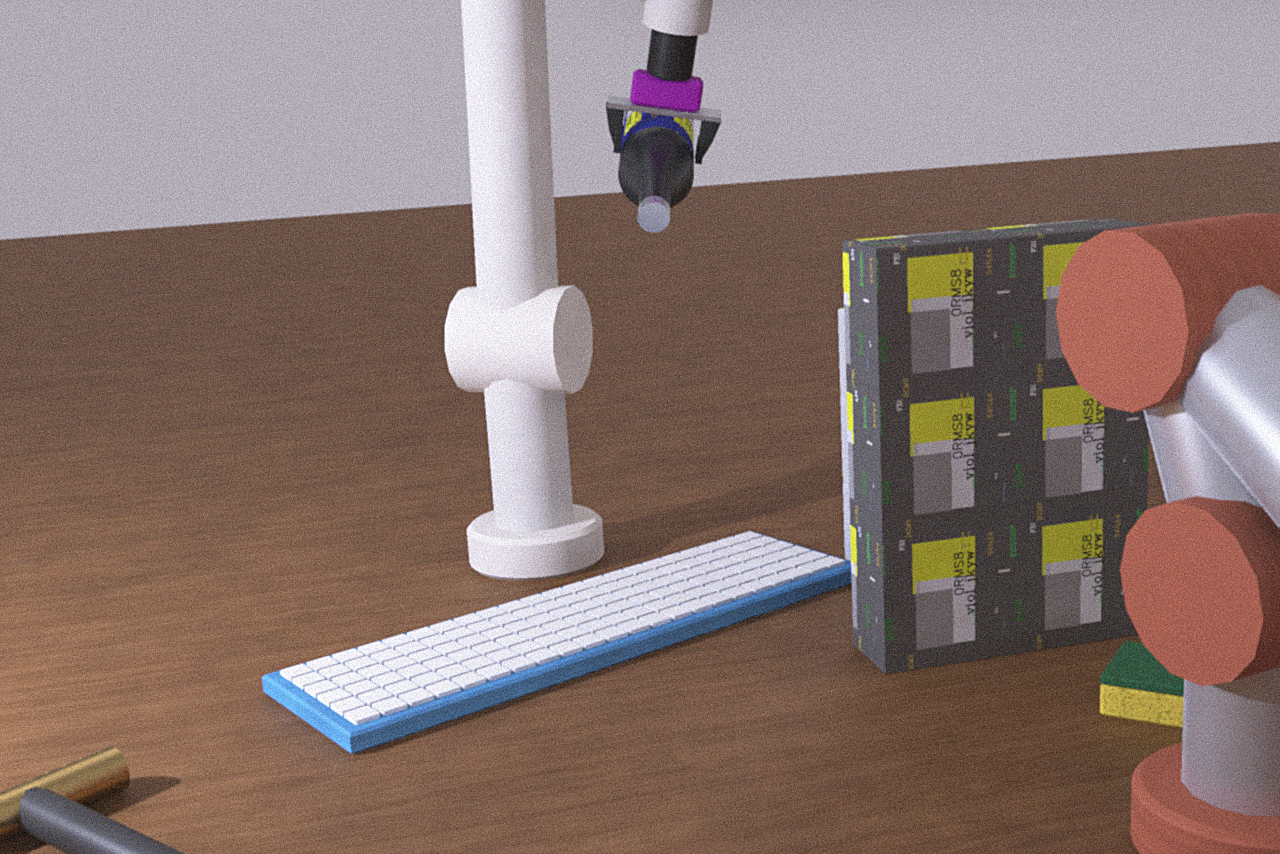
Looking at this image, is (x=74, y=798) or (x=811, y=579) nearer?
(x=74, y=798)

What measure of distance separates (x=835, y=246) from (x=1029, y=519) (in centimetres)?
241.8

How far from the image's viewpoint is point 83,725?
0.957 metres

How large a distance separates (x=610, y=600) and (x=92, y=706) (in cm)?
36.1

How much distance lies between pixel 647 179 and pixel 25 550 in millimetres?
673

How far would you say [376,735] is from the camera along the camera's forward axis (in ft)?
2.941

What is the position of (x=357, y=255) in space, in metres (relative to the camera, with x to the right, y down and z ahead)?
(-0.715, -0.434, 3.746)

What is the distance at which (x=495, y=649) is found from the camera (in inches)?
39.30

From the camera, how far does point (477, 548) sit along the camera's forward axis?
3.934 feet

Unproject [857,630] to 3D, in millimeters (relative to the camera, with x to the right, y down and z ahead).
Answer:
(147, 138, 1002)

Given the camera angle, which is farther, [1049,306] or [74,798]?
[1049,306]

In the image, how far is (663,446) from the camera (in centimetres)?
159.7

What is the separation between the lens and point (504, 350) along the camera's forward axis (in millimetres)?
1154

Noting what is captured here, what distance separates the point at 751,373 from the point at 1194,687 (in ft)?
4.205

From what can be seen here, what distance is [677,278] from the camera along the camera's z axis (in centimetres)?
294.8

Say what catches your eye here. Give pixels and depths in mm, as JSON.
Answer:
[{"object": "bottle", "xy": [656, 165], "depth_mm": 1436}, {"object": "box", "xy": [980, 452], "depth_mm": 944}]

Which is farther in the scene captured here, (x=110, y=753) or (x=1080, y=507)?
(x=1080, y=507)

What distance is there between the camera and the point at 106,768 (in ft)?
2.765
